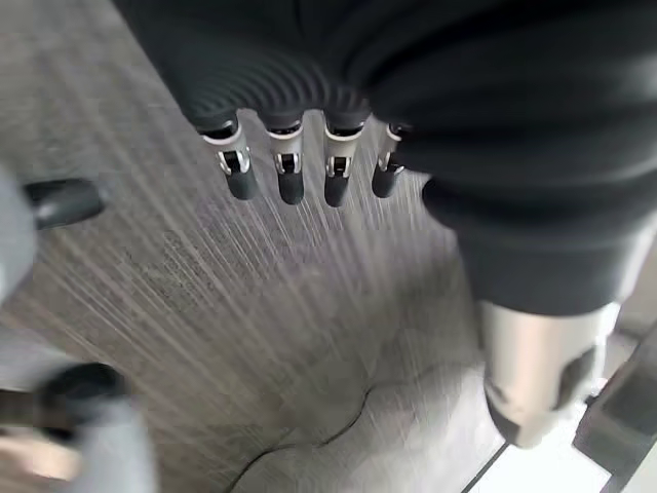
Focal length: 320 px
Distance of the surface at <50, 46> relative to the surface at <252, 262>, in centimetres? 48.2 cm or so.
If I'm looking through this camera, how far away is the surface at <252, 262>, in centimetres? 76.3 cm from the camera.
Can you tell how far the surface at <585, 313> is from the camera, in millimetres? The surface at <585, 313> sits about 67 mm away.
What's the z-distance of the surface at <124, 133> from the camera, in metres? I'd say 0.526 m.
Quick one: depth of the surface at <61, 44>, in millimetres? 443 mm or so.
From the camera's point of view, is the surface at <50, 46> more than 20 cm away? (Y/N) Y
